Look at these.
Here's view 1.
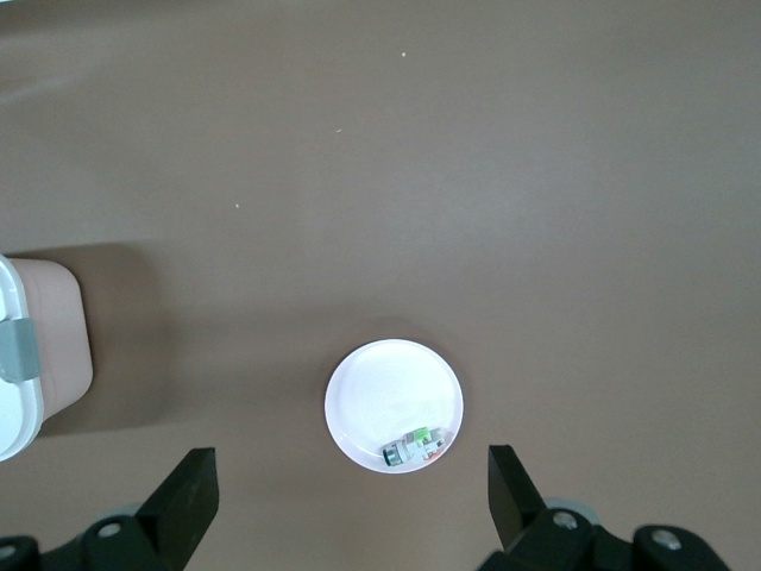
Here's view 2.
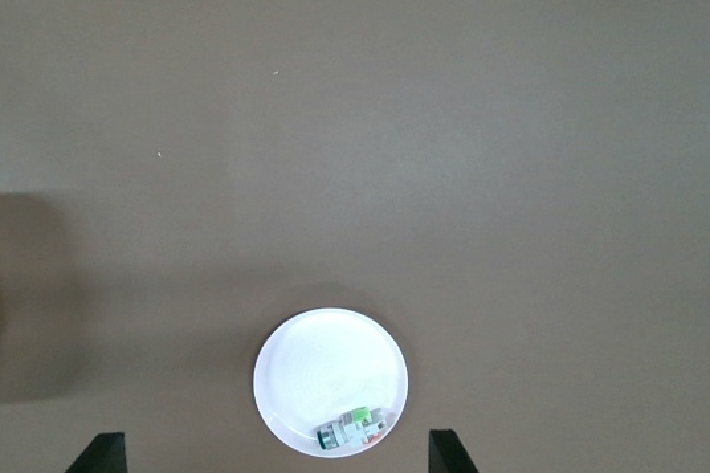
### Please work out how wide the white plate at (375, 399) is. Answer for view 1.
7.3 in

